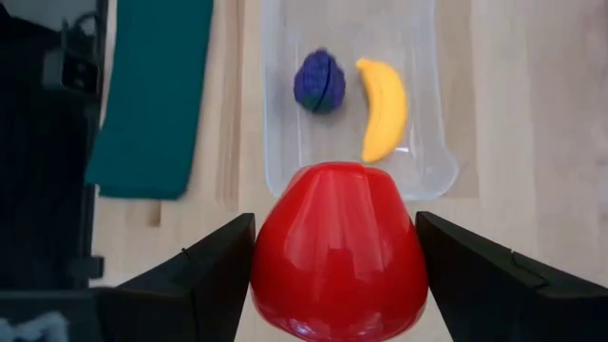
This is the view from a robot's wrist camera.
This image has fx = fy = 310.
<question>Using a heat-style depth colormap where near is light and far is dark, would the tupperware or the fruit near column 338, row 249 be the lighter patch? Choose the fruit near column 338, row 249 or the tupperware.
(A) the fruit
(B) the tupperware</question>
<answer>A</answer>
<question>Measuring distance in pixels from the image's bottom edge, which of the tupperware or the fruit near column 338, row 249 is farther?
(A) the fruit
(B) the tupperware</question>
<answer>B</answer>
